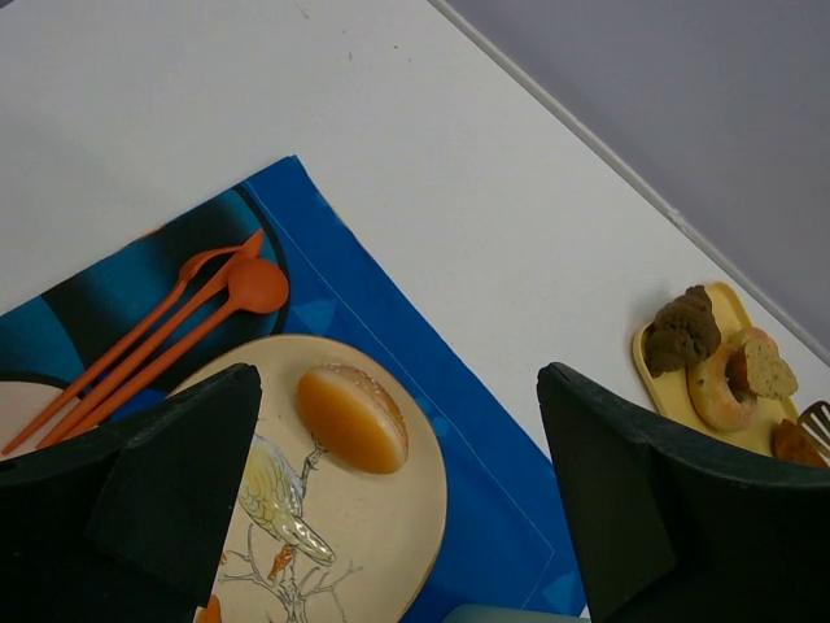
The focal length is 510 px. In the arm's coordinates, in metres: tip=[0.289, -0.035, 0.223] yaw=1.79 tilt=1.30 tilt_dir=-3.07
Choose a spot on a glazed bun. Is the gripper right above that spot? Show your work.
Glazed bun: pixel (352, 418)
Spot straight below the gripper: (255, 449)
Offset right in the picture: about 0.044 m
Offset up in the picture: about 0.015 m
Picture right, in the arm's axes = (cos(yaw), sin(yaw)) = (cos(1.79), sin(1.79)) = (-0.217, 0.976)
Picture up, in the arm's axes = (-sin(yaw), cos(yaw)) = (-0.976, -0.217)
Move = offset right * picture right + offset up * picture up = 0.044 * (-0.217, 0.976) + 0.015 * (-0.976, -0.217) = (-0.024, 0.040) m
Goal = tip + move = (0.289, -0.035) + (-0.024, 0.040) = (0.265, 0.005) m
Length of the move = sqrt((-0.024)^2 + 0.040^2) = 0.047 m
Lined up (within 0.02 m)? 0.047 >= 0.02, so no
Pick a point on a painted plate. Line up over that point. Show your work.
Painted plate: pixel (376, 531)
Spot straight below the gripper: (255, 449)
Offset right in the picture: about 0.080 m
Offset up in the picture: about -0.049 m
Picture right, in the arm's axes = (cos(yaw), sin(yaw)) = (cos(1.79), sin(1.79)) = (-0.217, 0.976)
Picture up, in the arm's axes = (-sin(yaw), cos(yaw)) = (-0.976, -0.217)
Move = offset right * picture right + offset up * picture up = 0.080 * (-0.217, 0.976) + (-0.049) * (-0.976, -0.217) = (0.030, 0.089) m
Goal = tip + move = (0.289, -0.035) + (0.030, 0.089) = (0.319, 0.054) m
Length of the move = sqrt(0.030^2 + 0.089^2) = 0.094 m
Lined up before the move (within 0.02 m)? 0.094 >= 0.02, so no
